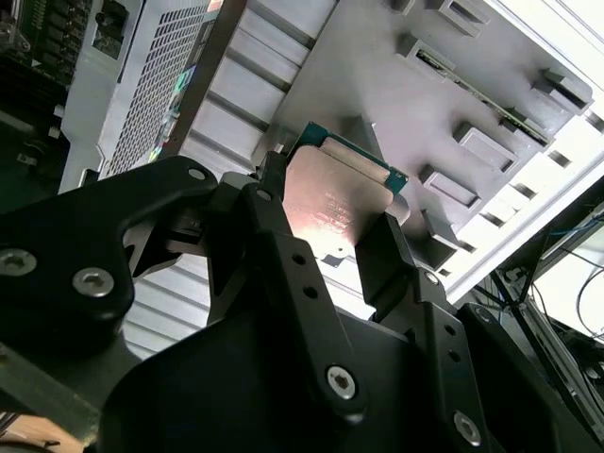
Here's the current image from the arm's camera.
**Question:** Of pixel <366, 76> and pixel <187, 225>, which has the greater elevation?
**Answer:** pixel <187, 225>

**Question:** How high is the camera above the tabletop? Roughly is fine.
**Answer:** 32 cm

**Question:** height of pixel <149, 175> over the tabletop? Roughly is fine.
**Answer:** 24 cm

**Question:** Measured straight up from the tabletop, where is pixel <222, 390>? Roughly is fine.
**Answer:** 29 cm

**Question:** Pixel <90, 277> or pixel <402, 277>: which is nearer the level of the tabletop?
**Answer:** pixel <402, 277>

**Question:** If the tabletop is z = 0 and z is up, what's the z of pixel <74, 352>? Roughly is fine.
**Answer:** 28 cm

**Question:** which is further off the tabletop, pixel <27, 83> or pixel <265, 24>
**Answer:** pixel <27, 83>

